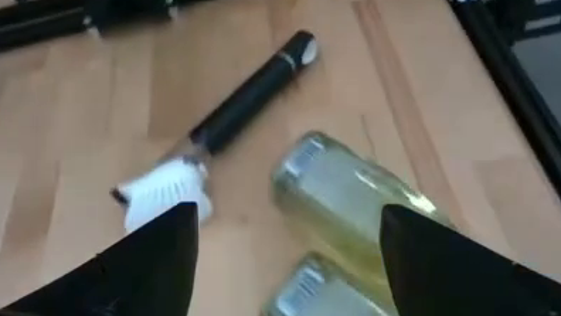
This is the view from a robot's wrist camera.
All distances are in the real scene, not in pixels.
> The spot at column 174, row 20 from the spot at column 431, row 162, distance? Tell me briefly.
Looks like 37.3 centimetres.
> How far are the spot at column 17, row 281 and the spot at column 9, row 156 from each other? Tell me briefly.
16.3 centimetres
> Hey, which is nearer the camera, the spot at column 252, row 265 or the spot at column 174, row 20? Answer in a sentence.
The spot at column 252, row 265 is closer to the camera.
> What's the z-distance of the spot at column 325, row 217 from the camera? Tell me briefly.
Estimated at 31.4 centimetres.
